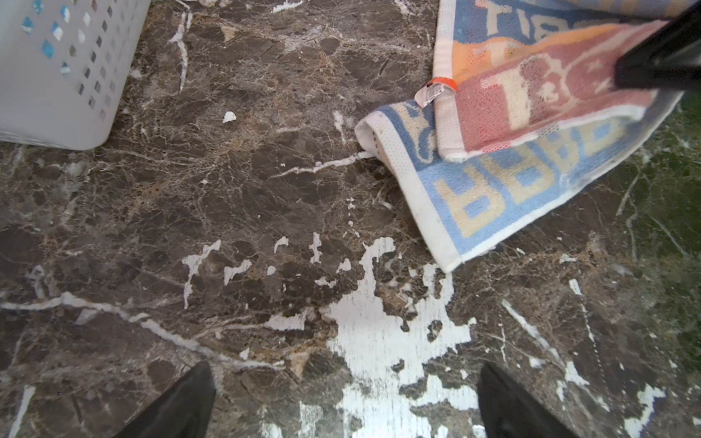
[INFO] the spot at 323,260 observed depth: 19.3 cm
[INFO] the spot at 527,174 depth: 19.7 cm
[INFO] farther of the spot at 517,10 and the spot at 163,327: the spot at 517,10
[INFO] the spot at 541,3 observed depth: 26.4 cm
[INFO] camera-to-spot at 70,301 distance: 17.1 cm
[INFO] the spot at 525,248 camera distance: 21.1 cm
